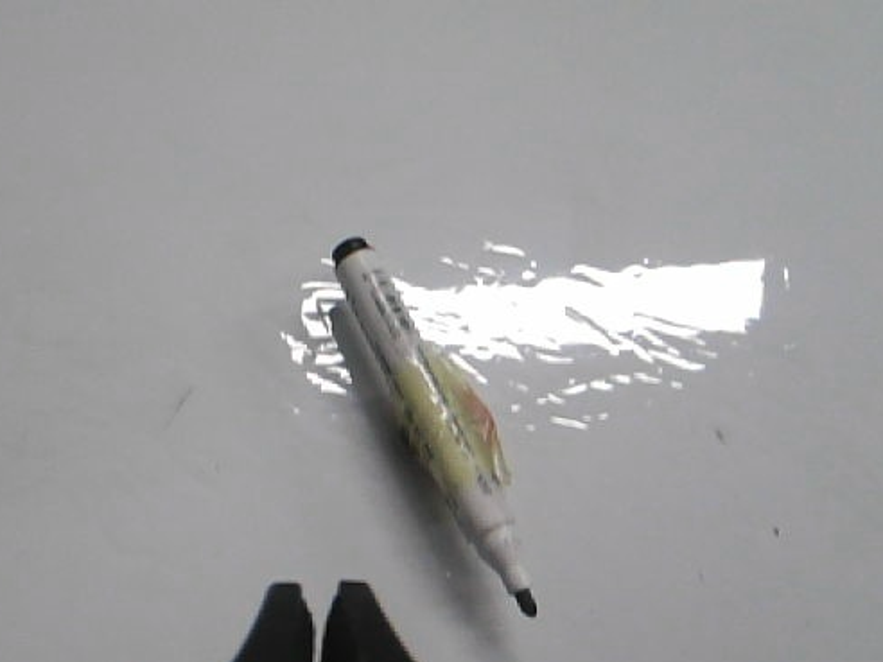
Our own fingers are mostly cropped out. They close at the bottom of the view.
**How far must the end effector move forward until its tips are level with the marker at (433, 418) in millimetres? A rough figure will do. Tell me briefly.**
That'd be 153 millimetres.

**Within 30 millimetres, is the end effector aimed at the marker at (433, 418)?**
Nope.

